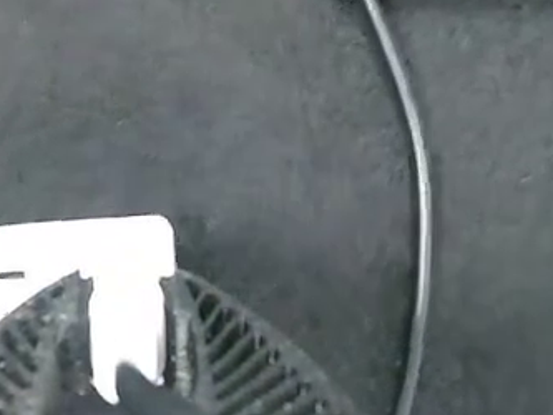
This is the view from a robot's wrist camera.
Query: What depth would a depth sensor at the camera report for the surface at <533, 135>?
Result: 16.8 cm
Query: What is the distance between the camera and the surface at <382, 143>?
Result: 16.5 cm
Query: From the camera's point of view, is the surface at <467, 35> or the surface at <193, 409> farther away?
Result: The surface at <467, 35>
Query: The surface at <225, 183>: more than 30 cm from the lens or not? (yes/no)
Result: No
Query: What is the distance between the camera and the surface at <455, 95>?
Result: 16.7 cm
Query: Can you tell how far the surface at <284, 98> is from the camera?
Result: 16.4 cm
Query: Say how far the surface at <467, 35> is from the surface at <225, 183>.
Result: 6.1 cm
